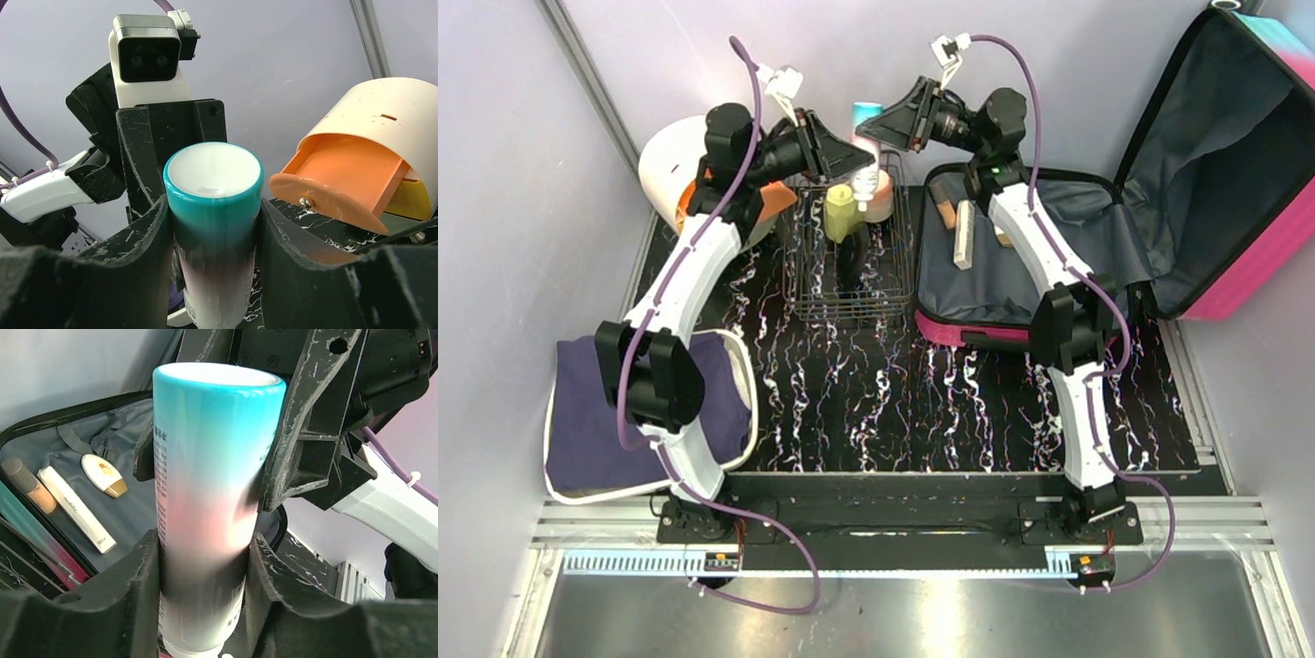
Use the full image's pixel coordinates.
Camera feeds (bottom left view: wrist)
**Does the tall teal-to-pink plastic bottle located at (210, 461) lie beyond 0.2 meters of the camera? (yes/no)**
No.

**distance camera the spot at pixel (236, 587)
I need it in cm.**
Approximately 13.5 centimeters.

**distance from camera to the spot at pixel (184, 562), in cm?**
Approximately 12.1 centimeters.

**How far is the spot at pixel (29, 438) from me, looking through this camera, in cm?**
Approximately 46.9 centimeters.

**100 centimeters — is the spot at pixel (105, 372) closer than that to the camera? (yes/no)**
Yes.

